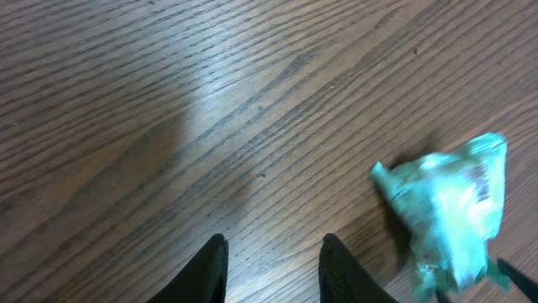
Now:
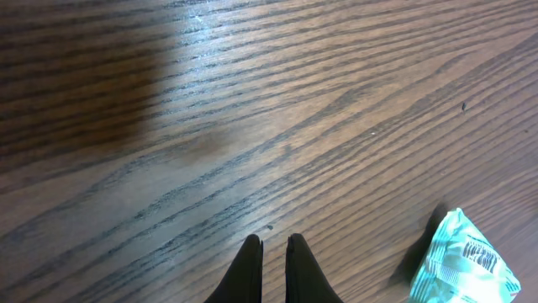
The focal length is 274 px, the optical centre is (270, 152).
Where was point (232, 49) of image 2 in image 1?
[199, 43]
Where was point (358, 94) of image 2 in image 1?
[308, 57]
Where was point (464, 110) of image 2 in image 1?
[418, 54]
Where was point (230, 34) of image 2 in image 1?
[195, 33]
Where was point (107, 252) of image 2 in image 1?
[142, 201]
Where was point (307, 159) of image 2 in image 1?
[279, 115]
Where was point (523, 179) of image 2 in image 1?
[518, 111]
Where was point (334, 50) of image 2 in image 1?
[276, 28]
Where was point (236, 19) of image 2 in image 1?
[197, 23]
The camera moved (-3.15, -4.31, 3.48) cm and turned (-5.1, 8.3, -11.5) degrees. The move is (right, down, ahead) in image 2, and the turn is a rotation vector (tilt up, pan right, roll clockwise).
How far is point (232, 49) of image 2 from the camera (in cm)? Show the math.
Same point in image 1: (199, 43)
Lens distortion: small
Corrected for the turn = (199, 43) rotated by (5.1, -8.3, 11.5) degrees = (179, -9)
Disparity in y = -9 − 49 = -58 px
Pixels from centre = -9 − 152 = -161 px
Depth = (focal length × move down − pixels from centre × move ahead) ÷ disparity = (274 × (-4.31) − (-161) × 3.48) ÷ (-58) = (-1180.94 − (-560.28)) ÷ (-58) = -620.66 ÷ (-58) = 10.7 cm
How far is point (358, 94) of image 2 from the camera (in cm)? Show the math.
Same point in image 1: (308, 57)
Lens distortion: small
Corrected for the turn = (308, 57) rotated by (5.1, -8.3, 11.5) degrees = (290, 36)
Disparity in x = 290 − 358 = -68 px
Pixels from centre = 290 − 270 = 20 px
Depth = (focal length × move right − pixels from centre × move ahead) ÷ disparity = (274 × (-3.15) − 20 × 3.48) ÷ (-68) = (-863.1 − 69.6) ÷ (-68) = -932.7 ÷ (-68) = 13.7 cm
